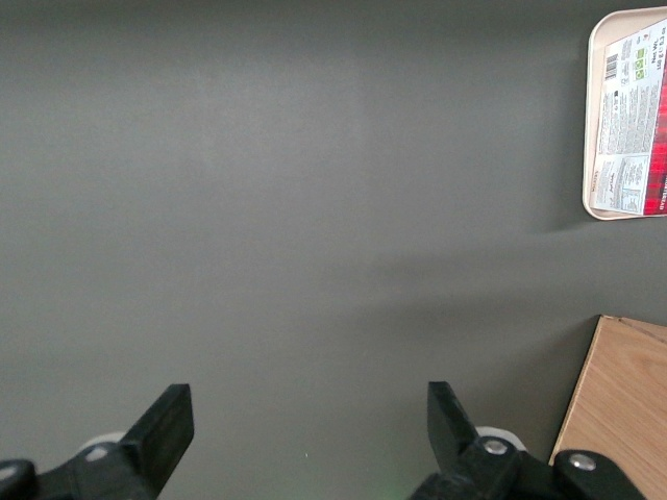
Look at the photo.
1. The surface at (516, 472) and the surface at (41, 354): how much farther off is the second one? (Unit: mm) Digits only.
525
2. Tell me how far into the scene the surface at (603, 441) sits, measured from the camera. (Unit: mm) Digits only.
550
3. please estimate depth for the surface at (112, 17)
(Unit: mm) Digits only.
510
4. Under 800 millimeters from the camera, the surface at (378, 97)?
yes
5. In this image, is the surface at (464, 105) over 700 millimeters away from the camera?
no
